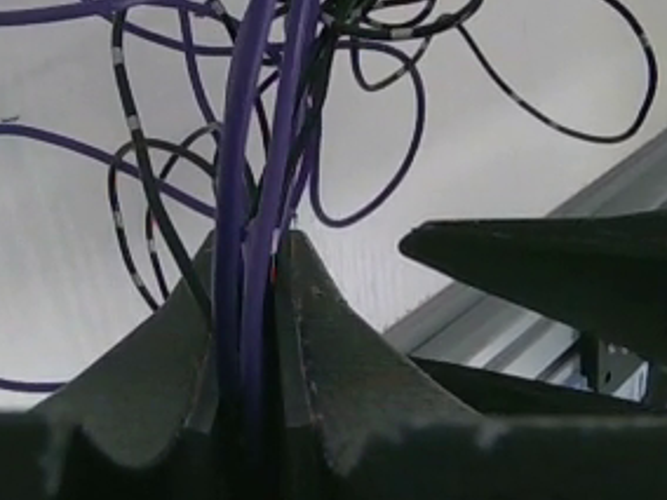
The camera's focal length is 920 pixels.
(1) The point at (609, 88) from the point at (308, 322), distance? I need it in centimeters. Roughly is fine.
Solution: Around 36 centimeters, point to point.
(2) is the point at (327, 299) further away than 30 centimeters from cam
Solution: No
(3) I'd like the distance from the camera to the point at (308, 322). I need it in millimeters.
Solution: 104 millimeters or so.
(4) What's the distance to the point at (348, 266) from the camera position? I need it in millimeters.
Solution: About 322 millimeters.
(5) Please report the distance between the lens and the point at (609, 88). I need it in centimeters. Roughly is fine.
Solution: About 43 centimeters from the camera.
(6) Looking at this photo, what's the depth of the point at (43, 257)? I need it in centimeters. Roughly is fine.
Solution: 23 centimeters or so.
